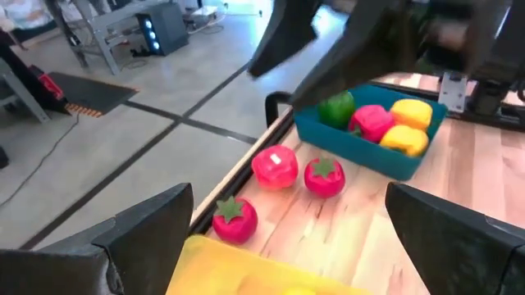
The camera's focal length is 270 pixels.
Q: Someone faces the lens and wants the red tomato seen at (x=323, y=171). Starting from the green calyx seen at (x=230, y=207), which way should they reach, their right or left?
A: left
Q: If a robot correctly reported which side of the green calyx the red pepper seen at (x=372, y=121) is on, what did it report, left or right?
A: right
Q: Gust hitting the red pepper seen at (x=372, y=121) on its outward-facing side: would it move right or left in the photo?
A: left
